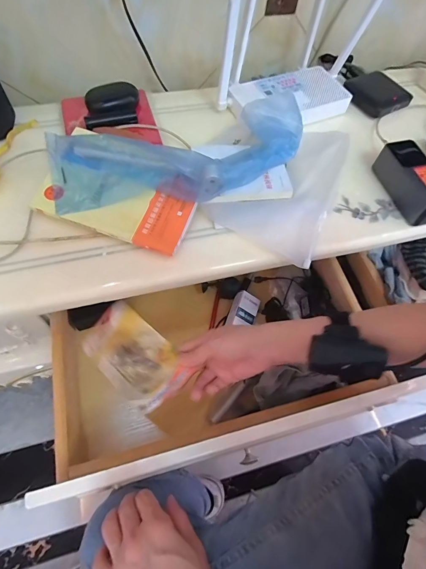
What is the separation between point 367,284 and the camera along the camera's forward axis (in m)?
0.59

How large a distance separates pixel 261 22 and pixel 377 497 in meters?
0.77

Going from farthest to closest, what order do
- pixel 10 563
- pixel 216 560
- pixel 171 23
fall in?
pixel 10 563, pixel 171 23, pixel 216 560

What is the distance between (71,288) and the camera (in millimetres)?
422

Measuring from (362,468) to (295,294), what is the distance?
0.948 ft

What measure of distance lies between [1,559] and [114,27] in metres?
1.03

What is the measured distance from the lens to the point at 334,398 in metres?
0.45

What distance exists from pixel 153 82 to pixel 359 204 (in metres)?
0.47

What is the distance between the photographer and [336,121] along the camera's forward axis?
0.62 metres

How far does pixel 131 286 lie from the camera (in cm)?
43.3

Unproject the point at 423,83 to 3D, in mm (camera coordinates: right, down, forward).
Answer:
(438, -417, 682)

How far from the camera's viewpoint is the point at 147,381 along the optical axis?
0.41 m

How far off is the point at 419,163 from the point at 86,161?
49.1 cm

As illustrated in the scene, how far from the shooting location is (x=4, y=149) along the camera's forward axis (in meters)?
0.49

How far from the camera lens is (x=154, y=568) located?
0.25m

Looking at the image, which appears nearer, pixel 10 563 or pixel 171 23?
pixel 171 23

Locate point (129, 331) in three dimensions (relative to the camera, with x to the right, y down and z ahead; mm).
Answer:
(-113, 64, 449)

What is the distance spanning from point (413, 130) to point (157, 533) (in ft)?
2.38

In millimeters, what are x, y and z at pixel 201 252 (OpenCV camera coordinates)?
(-17, -44, 455)

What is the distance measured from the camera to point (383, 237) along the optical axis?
0.50 meters

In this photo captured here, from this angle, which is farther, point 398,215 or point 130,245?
point 398,215

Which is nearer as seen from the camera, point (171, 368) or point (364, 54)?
point (171, 368)

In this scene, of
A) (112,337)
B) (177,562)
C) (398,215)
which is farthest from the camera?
(398,215)
